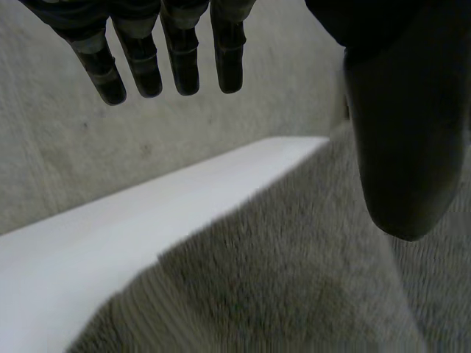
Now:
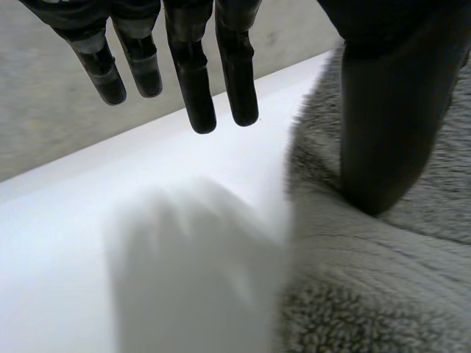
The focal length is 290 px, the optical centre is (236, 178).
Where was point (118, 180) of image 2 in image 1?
out of view
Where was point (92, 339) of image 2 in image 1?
out of view
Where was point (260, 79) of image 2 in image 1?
[132, 189]
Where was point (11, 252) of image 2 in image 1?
out of view
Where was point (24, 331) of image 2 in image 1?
out of view
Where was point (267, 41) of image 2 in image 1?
[141, 153]
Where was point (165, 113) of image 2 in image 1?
[9, 230]
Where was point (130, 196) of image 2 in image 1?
out of view
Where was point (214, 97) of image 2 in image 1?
[76, 210]
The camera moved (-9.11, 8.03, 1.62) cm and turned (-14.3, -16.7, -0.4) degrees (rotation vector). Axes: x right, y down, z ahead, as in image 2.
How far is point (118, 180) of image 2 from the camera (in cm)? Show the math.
Match in image 1: out of view, so can't triangulate
Depth ≈ 36.5 cm
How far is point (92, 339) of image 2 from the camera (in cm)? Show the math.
Match in image 1: out of view, so can't triangulate
Depth ≈ 18.3 cm
